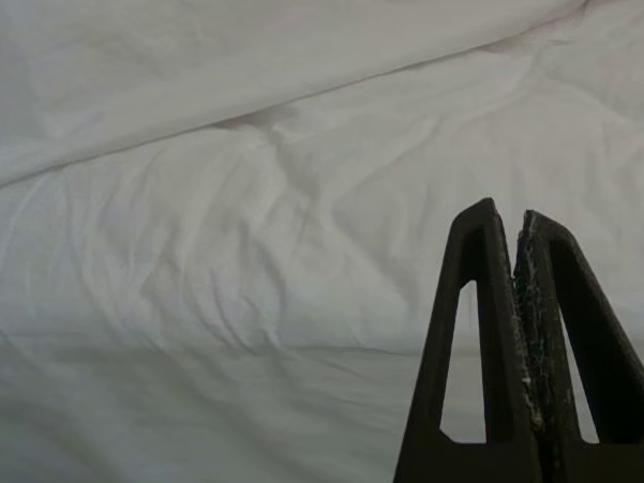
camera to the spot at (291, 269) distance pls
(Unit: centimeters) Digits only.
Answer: 39.1
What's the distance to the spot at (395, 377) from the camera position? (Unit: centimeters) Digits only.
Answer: 38.4
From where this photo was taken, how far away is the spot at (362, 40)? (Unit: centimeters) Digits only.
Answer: 51.4
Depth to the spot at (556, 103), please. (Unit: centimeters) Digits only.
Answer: 45.8
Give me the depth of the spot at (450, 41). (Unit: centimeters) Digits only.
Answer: 52.1
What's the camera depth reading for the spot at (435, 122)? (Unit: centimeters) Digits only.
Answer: 44.8
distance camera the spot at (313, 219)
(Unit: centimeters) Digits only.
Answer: 40.5
